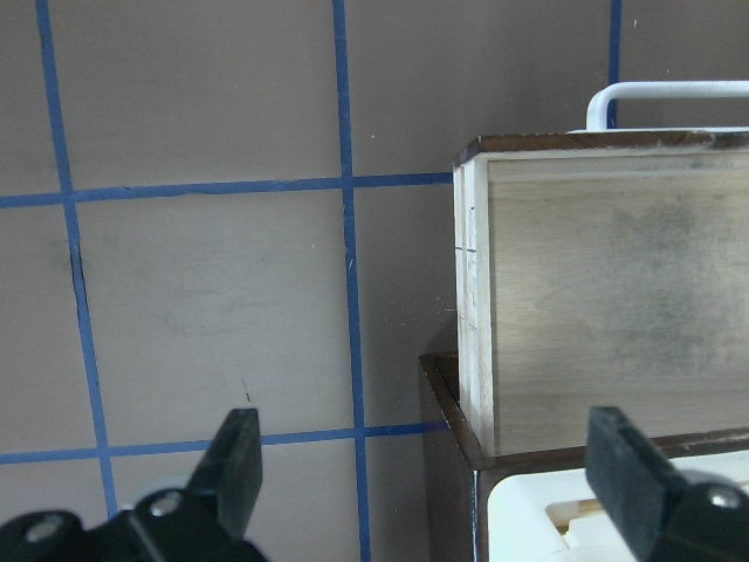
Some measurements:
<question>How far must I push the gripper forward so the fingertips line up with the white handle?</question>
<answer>0.22 meters</answer>
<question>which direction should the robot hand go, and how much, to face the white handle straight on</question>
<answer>0.21 meters right, 0.12 meters up</answer>
